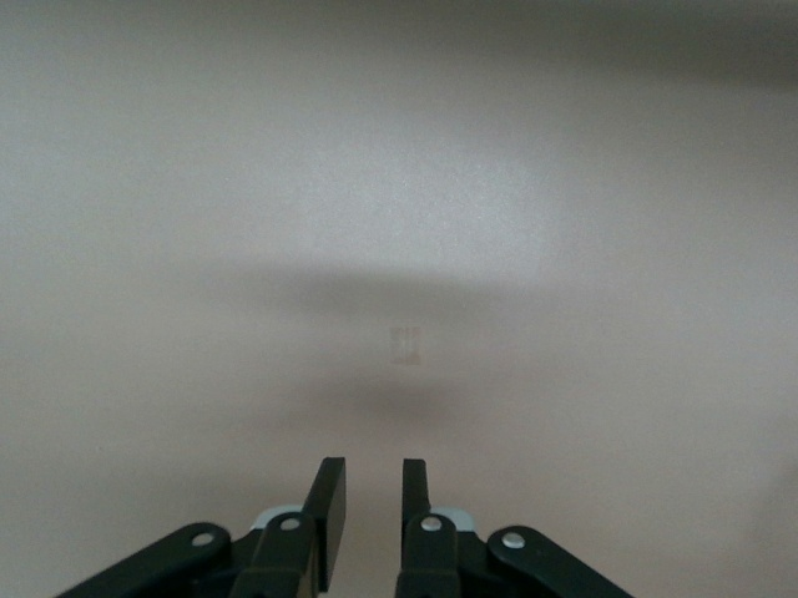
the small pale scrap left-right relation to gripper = Right.
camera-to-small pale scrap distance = 14.5 inches.
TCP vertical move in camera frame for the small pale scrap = Up.
